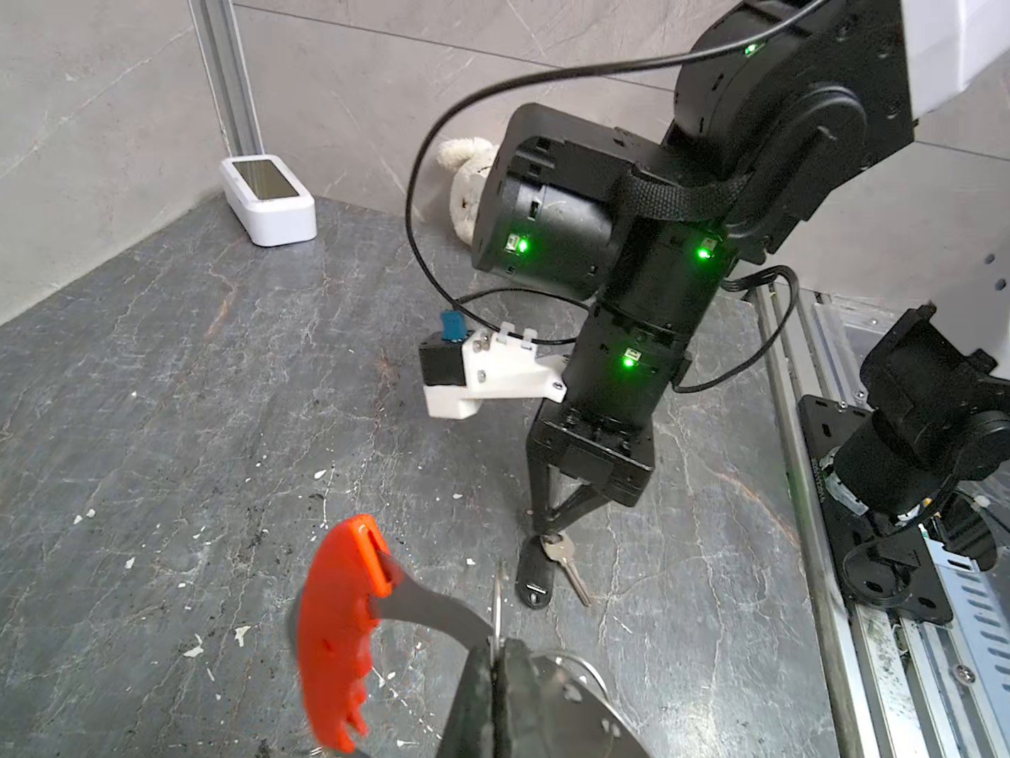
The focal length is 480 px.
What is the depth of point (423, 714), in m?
0.26
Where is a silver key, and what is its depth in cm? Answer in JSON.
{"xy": [558, 548], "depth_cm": 33.9}
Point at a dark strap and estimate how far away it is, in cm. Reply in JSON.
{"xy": [648, 199], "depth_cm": 20.3}
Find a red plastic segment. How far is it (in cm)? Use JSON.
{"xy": [326, 679], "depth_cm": 12.7}
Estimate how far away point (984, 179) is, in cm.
50.8
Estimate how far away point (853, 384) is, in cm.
49.9
